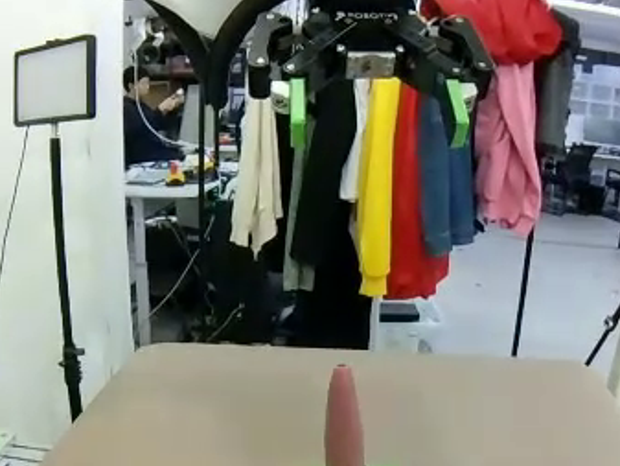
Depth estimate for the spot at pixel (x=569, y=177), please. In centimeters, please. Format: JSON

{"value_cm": 549}

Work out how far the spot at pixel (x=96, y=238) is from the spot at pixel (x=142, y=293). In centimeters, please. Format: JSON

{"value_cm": 130}

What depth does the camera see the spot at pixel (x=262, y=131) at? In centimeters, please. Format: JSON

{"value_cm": 186}

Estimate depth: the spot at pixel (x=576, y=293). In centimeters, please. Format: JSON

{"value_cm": 417}

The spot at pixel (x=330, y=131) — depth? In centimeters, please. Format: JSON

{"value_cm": 178}

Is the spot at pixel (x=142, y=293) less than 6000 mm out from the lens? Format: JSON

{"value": true}

